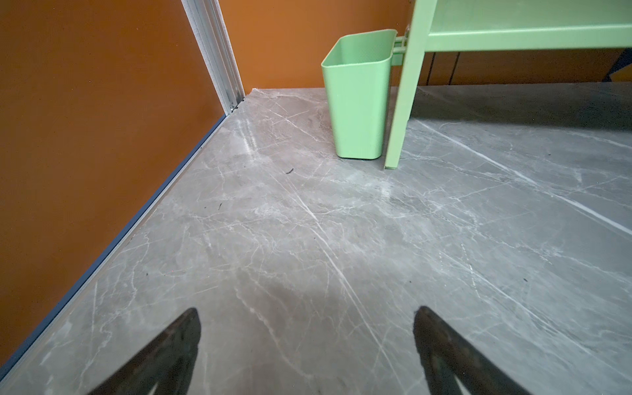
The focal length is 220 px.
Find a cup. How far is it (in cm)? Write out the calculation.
Location: (357, 96)
Opposite edges: (325, 88), (388, 96)
Span in pixels = sqrt((388 - 325)**2 + (96 - 88)**2) = 64 px
Physical span ~ 5.8 cm
Depth = focal length * physical span / span in pixels = 220 * 5.8 / 64 = 19.9 cm
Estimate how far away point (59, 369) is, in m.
0.159
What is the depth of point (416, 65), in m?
0.162
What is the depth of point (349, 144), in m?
0.248
